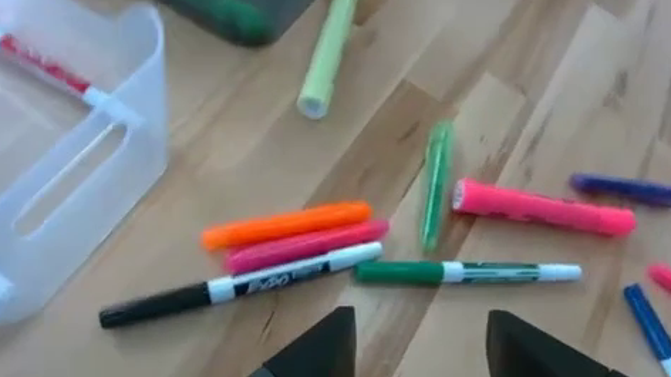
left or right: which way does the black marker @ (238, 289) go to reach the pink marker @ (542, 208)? Right.
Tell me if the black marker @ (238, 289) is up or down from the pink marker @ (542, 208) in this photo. Down.
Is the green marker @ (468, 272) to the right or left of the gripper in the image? Right.
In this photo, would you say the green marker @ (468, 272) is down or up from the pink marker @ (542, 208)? Down.
